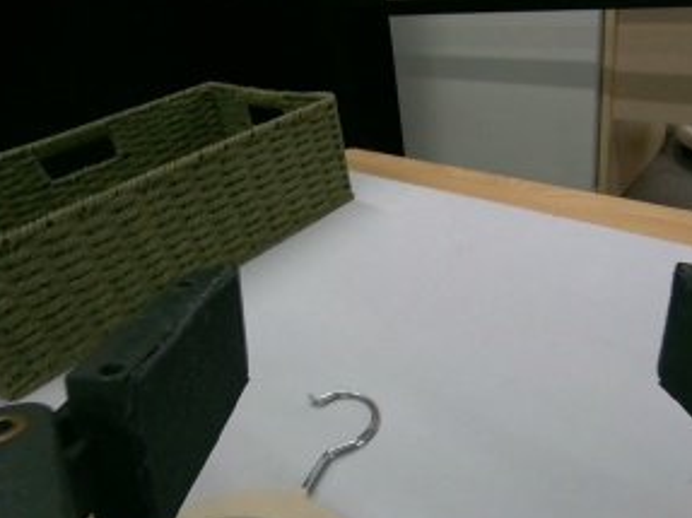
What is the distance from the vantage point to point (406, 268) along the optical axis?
0.468 meters

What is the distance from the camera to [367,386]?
35.9cm

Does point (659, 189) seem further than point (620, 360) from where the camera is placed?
Yes

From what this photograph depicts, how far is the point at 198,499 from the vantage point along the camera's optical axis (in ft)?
1.028

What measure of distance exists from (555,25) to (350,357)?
131.8 centimetres

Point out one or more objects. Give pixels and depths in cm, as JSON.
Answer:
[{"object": "basket", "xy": [136, 196], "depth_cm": 44.5}]

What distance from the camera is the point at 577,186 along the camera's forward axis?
5.051 ft

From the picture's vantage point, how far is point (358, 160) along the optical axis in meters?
0.746

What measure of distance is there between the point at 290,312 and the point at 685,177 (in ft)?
5.500

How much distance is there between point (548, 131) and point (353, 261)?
1.246 metres

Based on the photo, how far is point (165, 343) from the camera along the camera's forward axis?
0.246 ft

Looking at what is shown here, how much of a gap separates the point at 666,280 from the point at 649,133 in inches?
61.93

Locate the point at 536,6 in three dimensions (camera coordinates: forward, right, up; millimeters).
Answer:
(1056, 400, 533)

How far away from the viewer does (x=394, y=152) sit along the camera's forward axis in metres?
1.626

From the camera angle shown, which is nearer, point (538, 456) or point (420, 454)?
point (538, 456)

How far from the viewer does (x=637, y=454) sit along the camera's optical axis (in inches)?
10.52

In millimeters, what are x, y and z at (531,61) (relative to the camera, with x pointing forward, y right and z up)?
(1443, 532, 567)
